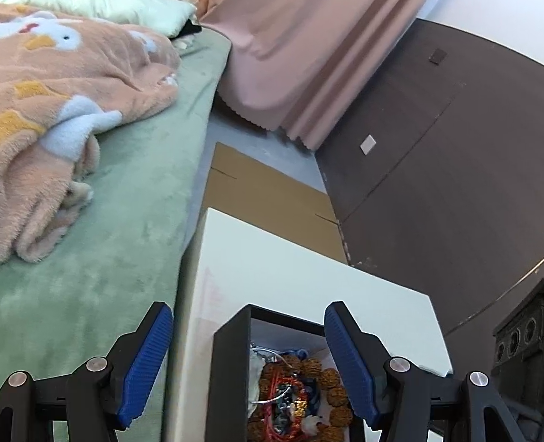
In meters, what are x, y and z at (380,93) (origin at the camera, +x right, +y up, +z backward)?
(0.628, 0.726, -1.476)

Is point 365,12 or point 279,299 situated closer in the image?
point 279,299

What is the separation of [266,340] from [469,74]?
1.308m

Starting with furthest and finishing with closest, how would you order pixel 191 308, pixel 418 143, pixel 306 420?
1. pixel 418 143
2. pixel 191 308
3. pixel 306 420

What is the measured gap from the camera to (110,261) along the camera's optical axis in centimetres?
21.9

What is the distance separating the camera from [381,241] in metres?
1.142

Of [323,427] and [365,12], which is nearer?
[323,427]

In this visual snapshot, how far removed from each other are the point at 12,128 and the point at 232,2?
141.3cm

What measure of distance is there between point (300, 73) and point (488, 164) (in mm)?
1030

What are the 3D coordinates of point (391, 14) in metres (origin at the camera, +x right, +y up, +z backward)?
(0.686, 1.136, -1.223)

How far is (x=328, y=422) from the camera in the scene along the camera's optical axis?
19.1 centimetres

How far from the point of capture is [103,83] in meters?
0.304

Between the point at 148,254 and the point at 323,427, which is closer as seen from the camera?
the point at 323,427

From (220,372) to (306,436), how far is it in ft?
0.283

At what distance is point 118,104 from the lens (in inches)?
12.30

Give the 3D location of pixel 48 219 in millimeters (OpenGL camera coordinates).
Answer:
(-172, 3, -177)

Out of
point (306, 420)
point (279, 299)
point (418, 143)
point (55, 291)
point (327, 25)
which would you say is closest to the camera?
point (55, 291)

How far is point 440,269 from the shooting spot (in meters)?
0.840

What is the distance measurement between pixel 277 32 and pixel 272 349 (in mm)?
1523

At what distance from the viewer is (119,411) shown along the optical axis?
0.054 m

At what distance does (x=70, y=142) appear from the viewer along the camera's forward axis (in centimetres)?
21.3

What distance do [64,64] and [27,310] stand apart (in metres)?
0.283

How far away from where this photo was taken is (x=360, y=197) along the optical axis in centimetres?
136.0
